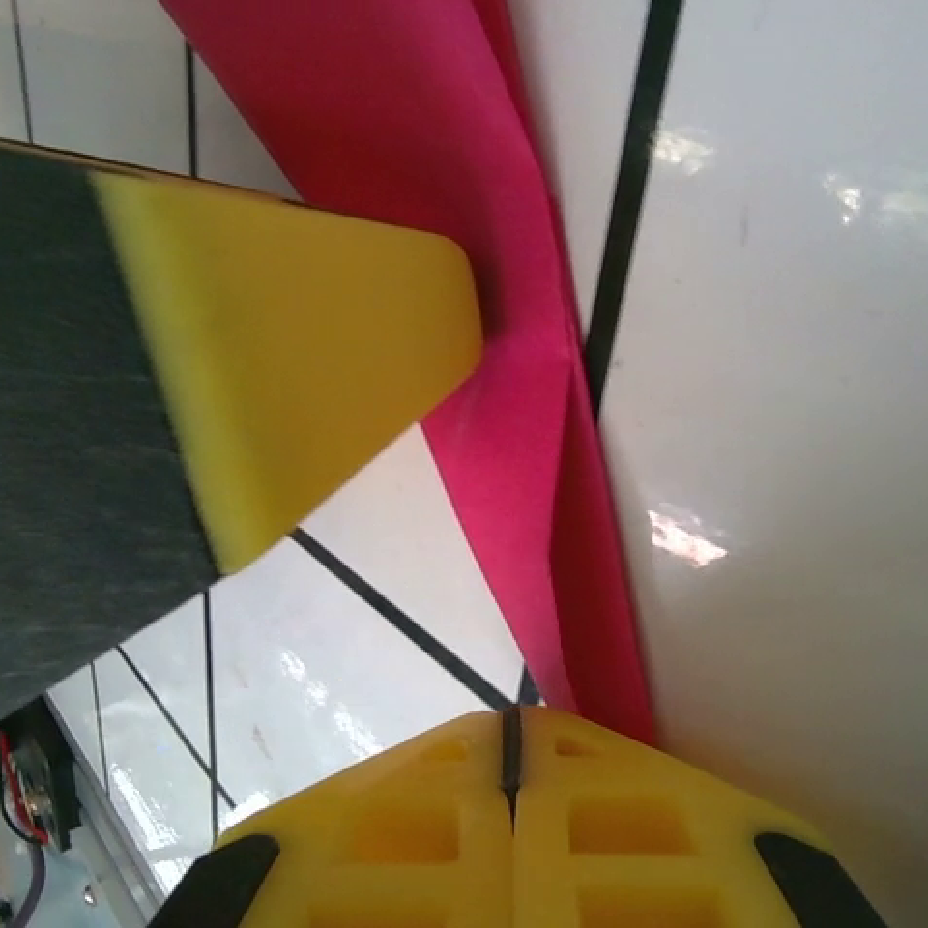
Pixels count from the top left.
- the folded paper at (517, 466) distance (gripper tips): 4 cm
